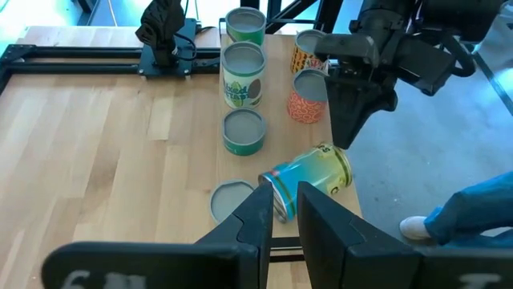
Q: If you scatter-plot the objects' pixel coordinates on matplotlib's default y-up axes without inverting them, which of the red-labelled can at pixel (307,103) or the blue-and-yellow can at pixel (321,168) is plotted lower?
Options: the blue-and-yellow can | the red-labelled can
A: the red-labelled can
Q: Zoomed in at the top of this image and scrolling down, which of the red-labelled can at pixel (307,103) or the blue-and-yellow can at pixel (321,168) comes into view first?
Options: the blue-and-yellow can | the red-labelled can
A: the red-labelled can
